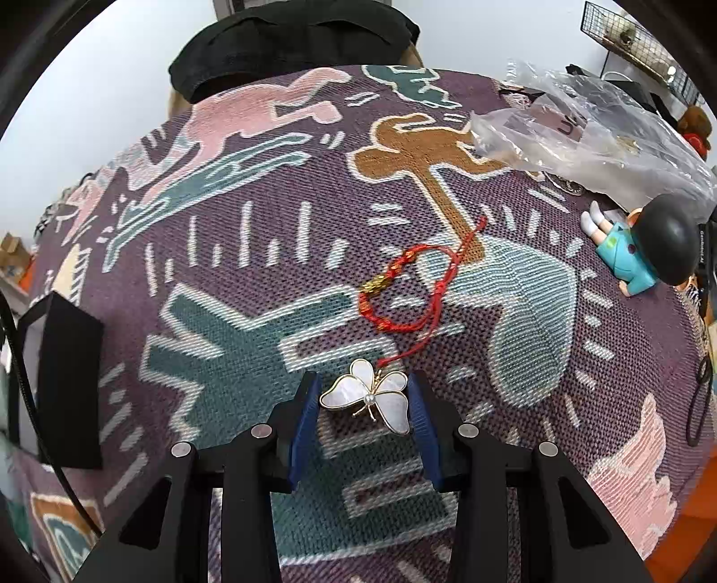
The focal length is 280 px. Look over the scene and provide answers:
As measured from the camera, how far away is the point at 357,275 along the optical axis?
151mm

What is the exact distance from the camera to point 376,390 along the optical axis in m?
0.12

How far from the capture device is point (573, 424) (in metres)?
0.11

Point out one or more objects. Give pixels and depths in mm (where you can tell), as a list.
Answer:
- black hair tie (701, 404)
- patterned cloth (251, 287): 151 mm
- red string bracelet (403, 287)
- clear plastic bag (583, 139)
- white mother-of-pearl butterfly brooch (370, 395): 120 mm
- small figurine (645, 251)

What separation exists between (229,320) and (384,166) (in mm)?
155

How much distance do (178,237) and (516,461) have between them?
0.24m

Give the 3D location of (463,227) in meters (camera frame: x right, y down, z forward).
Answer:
(0.065, -0.052, 0.164)

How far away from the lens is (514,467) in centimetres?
6.0

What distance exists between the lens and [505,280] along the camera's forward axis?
0.15 meters

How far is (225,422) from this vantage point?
0.12 meters

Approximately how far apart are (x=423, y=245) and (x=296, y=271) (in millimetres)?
76

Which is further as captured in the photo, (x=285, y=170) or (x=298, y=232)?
(x=285, y=170)

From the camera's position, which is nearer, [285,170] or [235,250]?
[235,250]

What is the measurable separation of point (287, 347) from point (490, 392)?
10.4cm

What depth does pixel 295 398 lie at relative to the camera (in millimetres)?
97

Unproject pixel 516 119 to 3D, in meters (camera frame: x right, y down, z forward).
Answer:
(0.146, -0.179, 0.186)

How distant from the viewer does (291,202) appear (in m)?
0.18

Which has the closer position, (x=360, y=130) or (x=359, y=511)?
(x=359, y=511)
